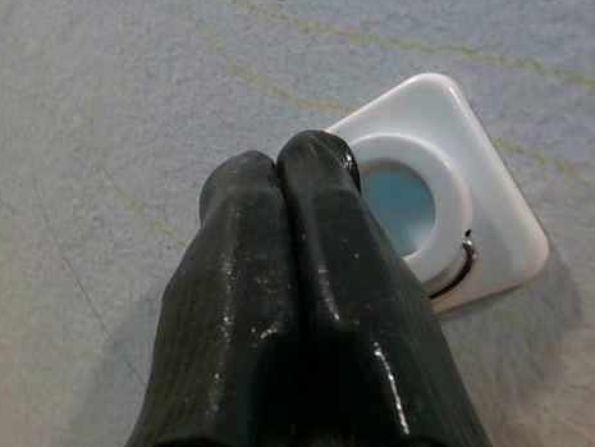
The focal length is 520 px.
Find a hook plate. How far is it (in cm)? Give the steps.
Location: (439, 197)
Endpoints: (382, 95), (502, 292)
Apparent size = √((502 − 382)² + (292 − 95)²) = 231 px
Actual size ≈ 4.1 cm
Depth = focal length × actual size / apparent size = 520 × 4.1 / 231 = 9.2 cm
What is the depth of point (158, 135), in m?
0.139
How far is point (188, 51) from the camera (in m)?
0.134
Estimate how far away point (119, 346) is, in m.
0.144
